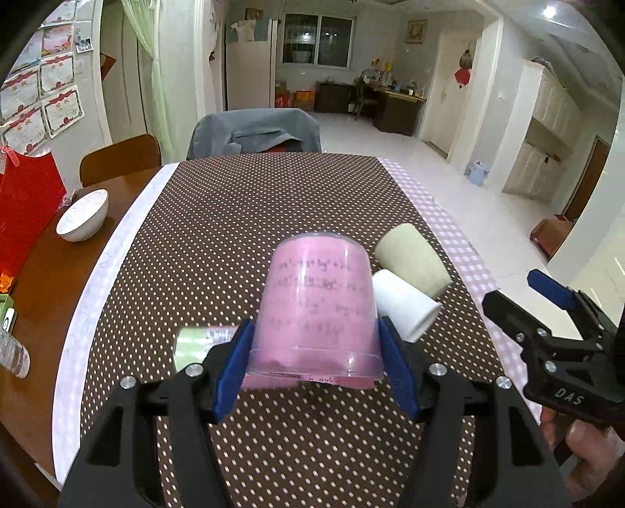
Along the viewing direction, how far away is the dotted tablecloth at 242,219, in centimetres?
43.2 centimetres
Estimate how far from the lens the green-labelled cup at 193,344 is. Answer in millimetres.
199 millimetres
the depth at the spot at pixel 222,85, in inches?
101.2 inches
